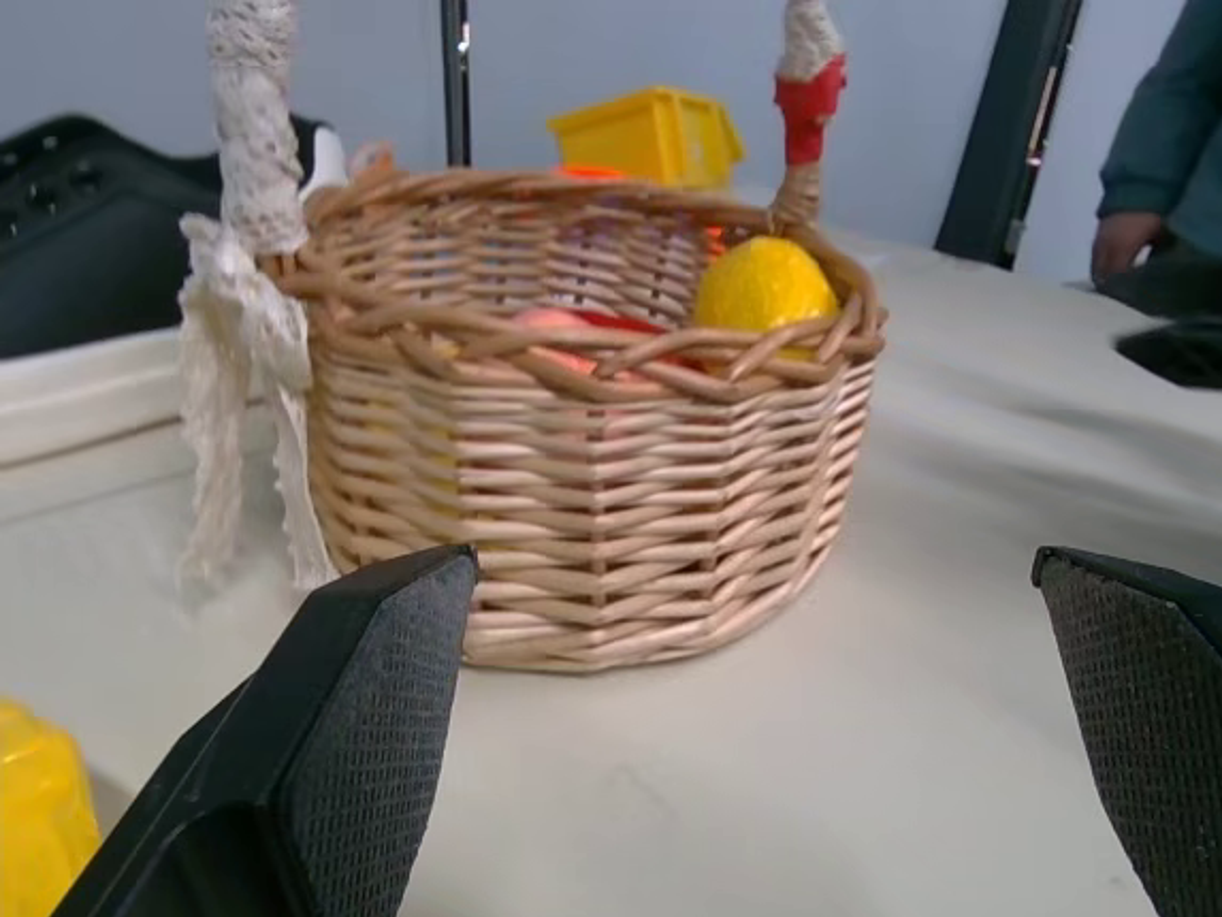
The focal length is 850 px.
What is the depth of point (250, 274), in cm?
20.7
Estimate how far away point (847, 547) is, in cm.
31.6
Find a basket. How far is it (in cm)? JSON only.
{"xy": [647, 485], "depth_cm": 21.8}
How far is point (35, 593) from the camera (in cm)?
24.9
